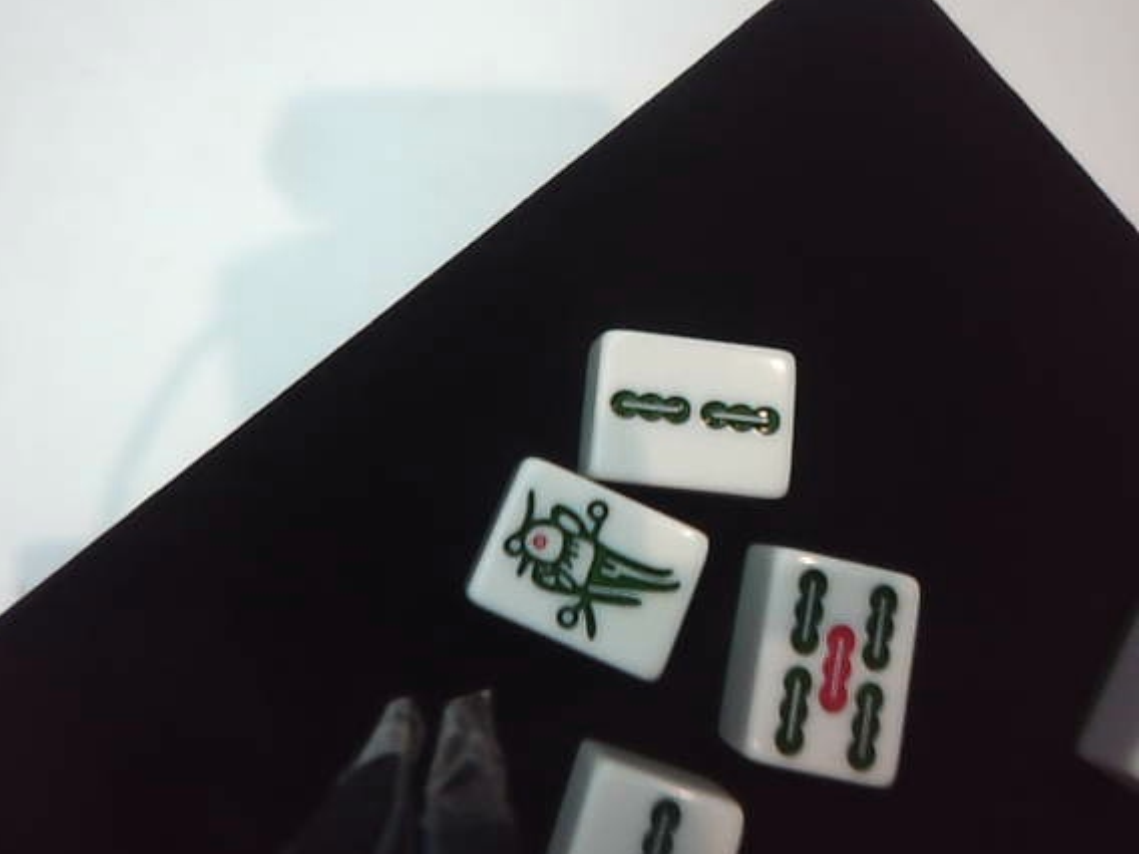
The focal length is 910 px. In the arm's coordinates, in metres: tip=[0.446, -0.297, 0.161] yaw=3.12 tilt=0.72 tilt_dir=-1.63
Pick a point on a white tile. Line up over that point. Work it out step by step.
White tile: pixel (592, 570)
Where the gripper would land: (449, 663)
Gap right in the image ~ 0.029 m
Gap up in the image ~ 0.021 m
Image right, in the arm's axes = (cos(yaw), sin(yaw)) = (cos(3.12), sin(3.12)) = (-1.000, 0.022)
Image up, in the arm's axes = (-sin(yaw), cos(yaw)) = (-0.022, -1.000)
Move = gap right * image right + gap up * image up = 0.029 * (-1.000, 0.022) + 0.021 * (-0.022, -1.000) = (-0.029, -0.020) m
New position = tip + move = (0.446, -0.297) + (-0.029, -0.020) = (0.417, -0.317) m
Distance to move = sqrt((-0.029)**2 + (-0.020)**2) = 0.035 m
Lined up before the move (within 0.02 m)? 0.035 >= 0.02, so no
